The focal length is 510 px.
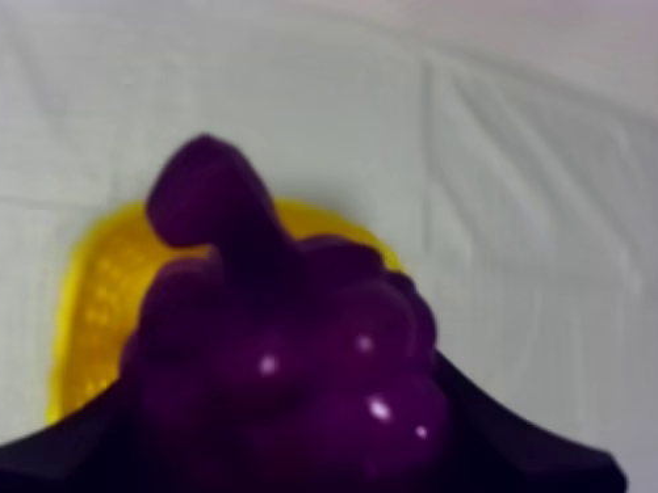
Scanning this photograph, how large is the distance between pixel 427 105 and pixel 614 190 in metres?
0.216

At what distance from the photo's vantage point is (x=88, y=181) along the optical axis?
0.334 m

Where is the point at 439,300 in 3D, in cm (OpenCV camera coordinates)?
(8.4, 4.1, 38.3)

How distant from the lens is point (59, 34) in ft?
1.132

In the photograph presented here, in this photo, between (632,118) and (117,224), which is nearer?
(117,224)

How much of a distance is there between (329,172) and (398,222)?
6.4 centimetres

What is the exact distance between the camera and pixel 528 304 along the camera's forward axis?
40.3cm

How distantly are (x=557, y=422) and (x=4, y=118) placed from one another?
20.34 inches

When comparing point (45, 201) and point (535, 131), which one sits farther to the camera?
point (535, 131)

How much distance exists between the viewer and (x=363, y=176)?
38.3 cm

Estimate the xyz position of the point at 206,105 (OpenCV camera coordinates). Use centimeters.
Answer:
(-9.1, -10.6, 36.4)

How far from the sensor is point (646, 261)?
0.449 m

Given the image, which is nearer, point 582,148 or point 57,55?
point 57,55

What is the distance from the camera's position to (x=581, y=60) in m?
0.415

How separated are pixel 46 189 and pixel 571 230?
1.433ft

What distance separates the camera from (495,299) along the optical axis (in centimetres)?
39.6

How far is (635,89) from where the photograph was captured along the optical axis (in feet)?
1.434

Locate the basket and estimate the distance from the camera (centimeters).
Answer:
(97,302), 31.4 centimeters
